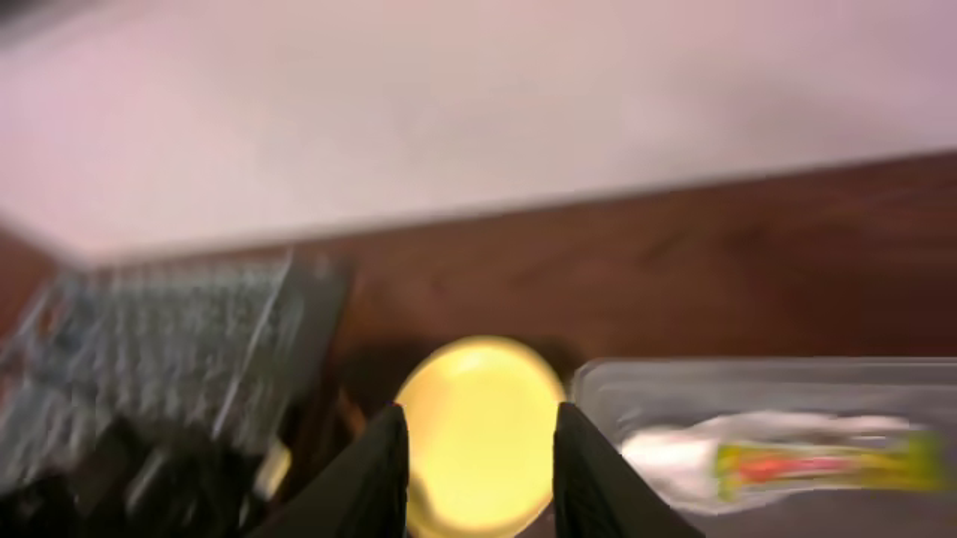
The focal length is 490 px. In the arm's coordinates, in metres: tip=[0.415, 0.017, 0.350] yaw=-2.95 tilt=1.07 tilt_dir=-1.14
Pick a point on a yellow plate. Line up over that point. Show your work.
Yellow plate: at (479, 435)
Where the gripper would land: below the image
Gap right in the image ≈ -0.148 m
Gap up in the image ≈ 0.105 m
Image right, in the arm's axes = (cos(yaw), sin(yaw)) = (cos(-2.95), sin(-2.95)) = (-0.982, -0.190)
Image up, in the arm's axes = (-sin(yaw), cos(yaw)) = (0.190, -0.982)
Move = gap right × image right + gap up × image up = -0.148 × (-0.982, -0.190) + 0.105 × (0.190, -0.982) = (0.165, -0.075) m
Goal = tip + move = (0.415, 0.017) + (0.165, -0.075) = (0.580, -0.058) m
Distance to move = √(0.165² + (-0.075)²) = 0.181 m
Already lined up (within 0.02 m)? 0.181 ≥ 0.02, so no
